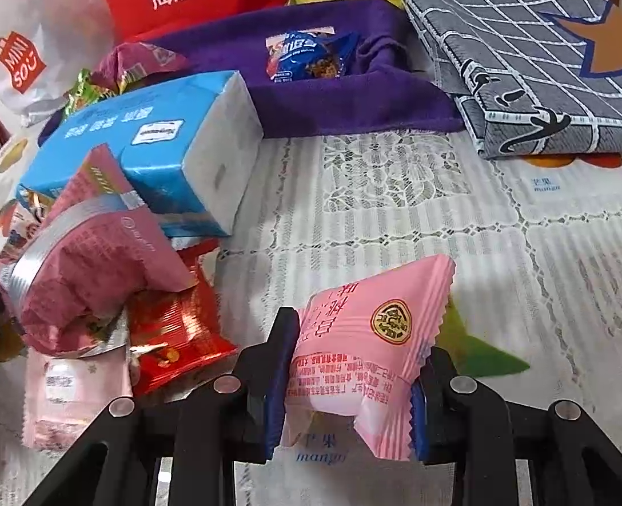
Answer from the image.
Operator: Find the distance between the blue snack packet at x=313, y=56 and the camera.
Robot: 0.240 meters.
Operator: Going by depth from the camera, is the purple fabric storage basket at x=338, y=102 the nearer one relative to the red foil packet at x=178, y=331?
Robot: No.
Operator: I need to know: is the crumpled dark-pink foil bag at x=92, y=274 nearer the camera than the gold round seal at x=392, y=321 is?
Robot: No.
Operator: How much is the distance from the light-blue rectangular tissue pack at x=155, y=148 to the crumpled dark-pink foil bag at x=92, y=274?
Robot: 0.068 meters.
